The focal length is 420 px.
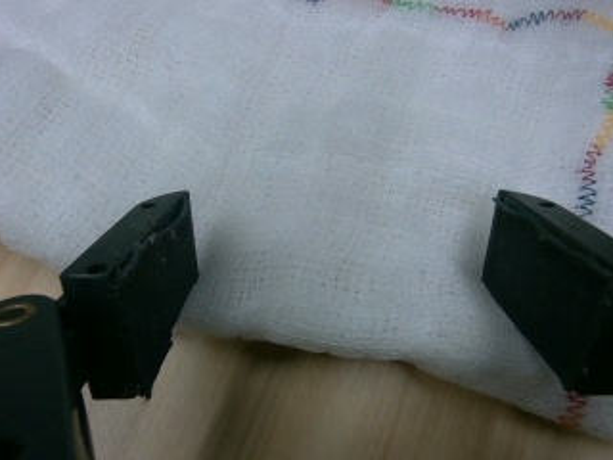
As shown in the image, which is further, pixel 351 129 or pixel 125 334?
pixel 351 129

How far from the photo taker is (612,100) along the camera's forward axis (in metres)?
0.12

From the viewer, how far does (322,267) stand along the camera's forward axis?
10.9cm

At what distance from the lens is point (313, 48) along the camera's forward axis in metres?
0.14

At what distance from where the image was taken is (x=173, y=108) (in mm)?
129

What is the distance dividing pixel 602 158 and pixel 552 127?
16 mm

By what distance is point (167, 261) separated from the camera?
0.08 meters

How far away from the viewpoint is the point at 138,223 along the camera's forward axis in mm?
81

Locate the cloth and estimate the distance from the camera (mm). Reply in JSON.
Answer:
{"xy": [320, 173], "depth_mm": 119}

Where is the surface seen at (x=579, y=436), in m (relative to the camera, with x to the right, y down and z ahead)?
(0.060, 0.045, 0.089)

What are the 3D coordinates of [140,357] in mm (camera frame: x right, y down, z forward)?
(-28, 22, 71)

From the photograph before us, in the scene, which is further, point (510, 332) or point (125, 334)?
point (510, 332)

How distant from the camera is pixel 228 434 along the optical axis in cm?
9.5

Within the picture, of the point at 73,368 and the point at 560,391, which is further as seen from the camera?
the point at 560,391

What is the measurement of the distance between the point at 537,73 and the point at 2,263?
16.6 centimetres

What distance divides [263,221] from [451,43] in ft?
0.28

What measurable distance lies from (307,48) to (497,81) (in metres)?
0.06

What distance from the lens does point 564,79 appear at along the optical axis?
0.13m
